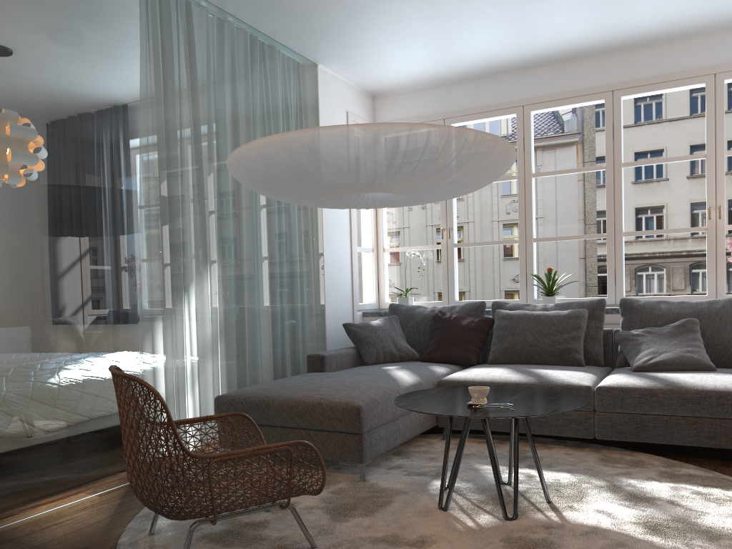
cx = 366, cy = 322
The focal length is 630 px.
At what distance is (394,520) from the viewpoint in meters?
2.62

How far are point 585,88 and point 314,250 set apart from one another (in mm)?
2475

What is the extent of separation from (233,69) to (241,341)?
5.78 feet

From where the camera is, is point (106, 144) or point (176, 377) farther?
point (176, 377)

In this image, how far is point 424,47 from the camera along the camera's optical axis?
4716 mm

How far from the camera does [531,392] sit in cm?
299

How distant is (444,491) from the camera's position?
3.00 metres

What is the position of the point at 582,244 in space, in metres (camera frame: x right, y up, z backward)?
(19.63, 7.07, -57.39)

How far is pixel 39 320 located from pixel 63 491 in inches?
32.1

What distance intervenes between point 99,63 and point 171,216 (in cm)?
85

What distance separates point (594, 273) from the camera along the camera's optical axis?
56.8 meters

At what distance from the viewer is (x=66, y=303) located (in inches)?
118

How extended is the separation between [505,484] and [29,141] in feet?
8.93

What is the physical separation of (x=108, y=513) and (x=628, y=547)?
2.19 metres

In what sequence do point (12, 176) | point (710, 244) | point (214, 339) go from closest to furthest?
point (12, 176), point (214, 339), point (710, 244)

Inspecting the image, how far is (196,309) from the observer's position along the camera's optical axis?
12.4 feet

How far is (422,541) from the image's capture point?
7.90 feet

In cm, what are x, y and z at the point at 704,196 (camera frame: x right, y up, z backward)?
(2790, 1031, -5211)

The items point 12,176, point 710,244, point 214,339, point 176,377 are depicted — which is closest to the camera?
point 12,176

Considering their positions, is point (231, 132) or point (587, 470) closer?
point (587, 470)

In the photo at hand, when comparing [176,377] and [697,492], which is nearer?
[697,492]

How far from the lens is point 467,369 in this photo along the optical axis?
432 cm

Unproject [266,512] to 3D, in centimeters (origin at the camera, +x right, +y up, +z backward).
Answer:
(-44, -84, -278)
